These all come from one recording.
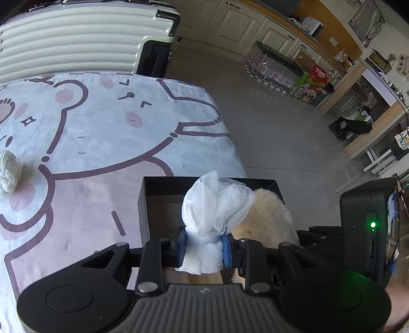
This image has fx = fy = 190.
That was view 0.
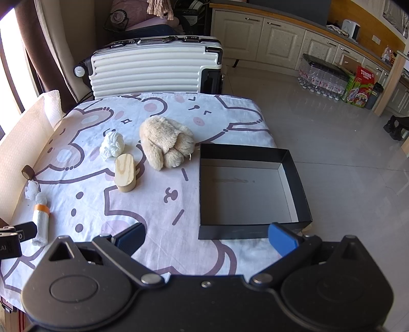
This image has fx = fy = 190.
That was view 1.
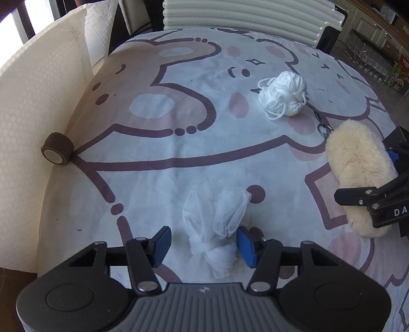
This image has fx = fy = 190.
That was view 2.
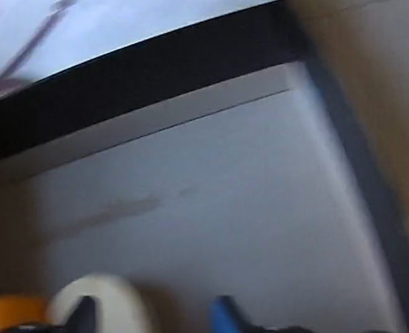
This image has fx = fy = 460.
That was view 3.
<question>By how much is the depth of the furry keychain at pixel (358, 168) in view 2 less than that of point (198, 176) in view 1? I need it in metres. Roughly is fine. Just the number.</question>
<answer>0.26</answer>
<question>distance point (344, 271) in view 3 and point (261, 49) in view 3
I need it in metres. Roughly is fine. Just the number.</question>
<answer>0.11</answer>
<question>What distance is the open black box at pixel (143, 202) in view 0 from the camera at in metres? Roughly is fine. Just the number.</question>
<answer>0.20</answer>
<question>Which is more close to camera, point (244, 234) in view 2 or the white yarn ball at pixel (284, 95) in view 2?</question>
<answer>point (244, 234) in view 2</answer>
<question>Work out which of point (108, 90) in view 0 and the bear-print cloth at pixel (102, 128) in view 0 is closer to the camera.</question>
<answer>bear-print cloth at pixel (102, 128) in view 0</answer>
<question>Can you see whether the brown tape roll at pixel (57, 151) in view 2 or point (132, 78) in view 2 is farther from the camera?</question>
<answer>point (132, 78) in view 2</answer>
